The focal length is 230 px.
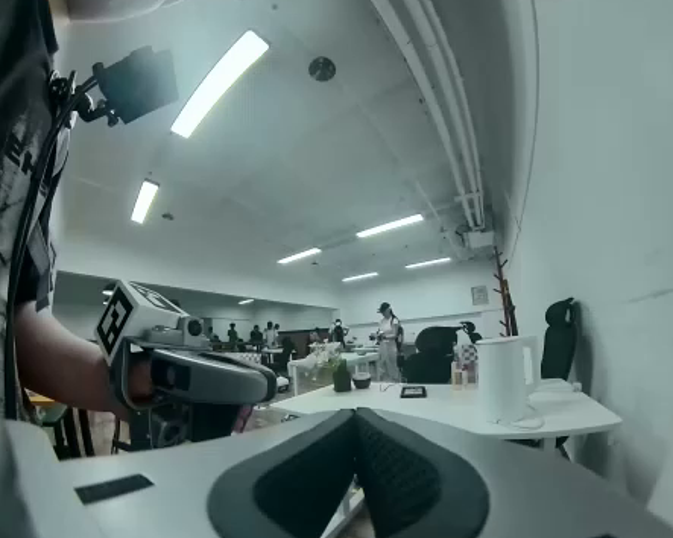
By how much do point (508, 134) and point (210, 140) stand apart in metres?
3.631

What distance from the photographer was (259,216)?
498.1 centimetres

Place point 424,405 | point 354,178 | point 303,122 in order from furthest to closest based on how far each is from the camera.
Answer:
1. point 354,178
2. point 303,122
3. point 424,405

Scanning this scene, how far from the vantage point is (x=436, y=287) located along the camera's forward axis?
5685 millimetres

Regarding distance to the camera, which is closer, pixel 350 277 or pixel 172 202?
pixel 172 202

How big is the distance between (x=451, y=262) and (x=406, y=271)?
127.9 cm

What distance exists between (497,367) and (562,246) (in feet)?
3.884

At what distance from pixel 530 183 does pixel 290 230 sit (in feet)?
16.449

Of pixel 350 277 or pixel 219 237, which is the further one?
pixel 350 277

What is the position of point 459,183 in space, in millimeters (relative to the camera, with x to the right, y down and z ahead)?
(1512, -1105, 2578)

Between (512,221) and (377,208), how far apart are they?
2.764 meters

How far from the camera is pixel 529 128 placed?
112.4 cm

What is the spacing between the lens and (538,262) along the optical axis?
1.710 metres

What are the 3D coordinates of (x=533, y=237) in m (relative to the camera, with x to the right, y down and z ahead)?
(1.854, -0.341, 1.738)

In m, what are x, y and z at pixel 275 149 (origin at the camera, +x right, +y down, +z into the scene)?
(-0.914, -1.781, 3.238)

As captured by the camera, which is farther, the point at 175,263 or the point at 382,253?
the point at 382,253

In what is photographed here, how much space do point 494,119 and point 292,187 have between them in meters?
3.290

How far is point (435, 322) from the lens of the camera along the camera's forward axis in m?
5.523

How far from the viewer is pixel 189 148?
2.967 meters

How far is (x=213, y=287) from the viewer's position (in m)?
5.020

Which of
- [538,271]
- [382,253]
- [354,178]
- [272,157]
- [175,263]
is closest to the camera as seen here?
[538,271]

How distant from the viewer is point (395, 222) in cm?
371.3

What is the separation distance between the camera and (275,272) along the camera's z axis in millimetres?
5876
